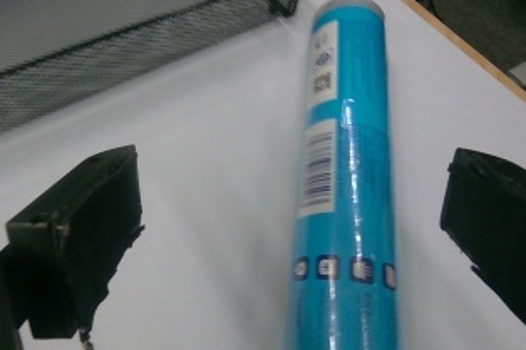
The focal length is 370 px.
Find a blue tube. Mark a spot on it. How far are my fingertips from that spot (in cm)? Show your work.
Where the fingertips would meet: pixel (282, 170), depth ≈ 11.2 cm
Blue tube: pixel (344, 168), depth ≈ 20.4 cm
Forward = object depth - fingertip depth = 20.4 - 11.2 = 9.2 cm
Right of the fingertips ≈ 4.2 cm
Down from the fingertips ≈ 0.5 cm
Straight-line distance = √(forward² + right² + down²) = √(9.2² + 4.2² + 0.5²) = 10.1 cm
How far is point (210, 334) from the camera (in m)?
0.207
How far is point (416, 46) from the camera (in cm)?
33.8
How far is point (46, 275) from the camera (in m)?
0.062
